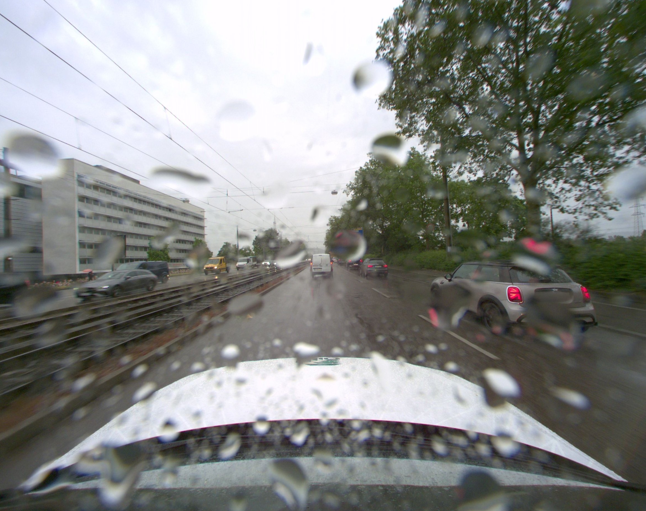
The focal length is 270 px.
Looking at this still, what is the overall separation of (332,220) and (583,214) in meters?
62.2

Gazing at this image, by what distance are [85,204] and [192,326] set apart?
7394 cm

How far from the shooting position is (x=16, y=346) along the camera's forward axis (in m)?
5.90

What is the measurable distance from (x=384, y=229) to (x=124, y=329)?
42843mm

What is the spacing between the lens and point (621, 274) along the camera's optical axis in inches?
363

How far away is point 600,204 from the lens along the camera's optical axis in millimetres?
14601

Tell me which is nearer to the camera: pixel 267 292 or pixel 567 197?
pixel 267 292

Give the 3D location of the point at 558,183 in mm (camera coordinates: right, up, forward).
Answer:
(14071, 4254, 16592)

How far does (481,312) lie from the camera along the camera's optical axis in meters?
5.75

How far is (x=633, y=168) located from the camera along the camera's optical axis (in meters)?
12.8

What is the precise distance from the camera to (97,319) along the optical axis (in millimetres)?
8113

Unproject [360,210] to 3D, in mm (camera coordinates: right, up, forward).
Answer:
(5045, 5939, 36580)

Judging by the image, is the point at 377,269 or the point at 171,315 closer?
the point at 171,315

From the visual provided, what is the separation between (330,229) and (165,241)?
40562 millimetres

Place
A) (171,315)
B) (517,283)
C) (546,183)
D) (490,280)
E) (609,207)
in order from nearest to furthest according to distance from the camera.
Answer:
(517,283)
(490,280)
(171,315)
(609,207)
(546,183)

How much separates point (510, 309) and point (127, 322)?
994cm

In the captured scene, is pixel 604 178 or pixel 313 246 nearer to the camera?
pixel 604 178

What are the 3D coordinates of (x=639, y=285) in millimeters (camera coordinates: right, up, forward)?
(9948, -932, 8807)

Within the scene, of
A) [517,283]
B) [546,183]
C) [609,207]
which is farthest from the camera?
[546,183]

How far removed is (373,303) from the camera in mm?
9044

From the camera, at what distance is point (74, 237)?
5603 cm

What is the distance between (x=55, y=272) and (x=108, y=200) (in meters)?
20.0

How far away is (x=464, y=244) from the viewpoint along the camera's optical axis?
33531 mm
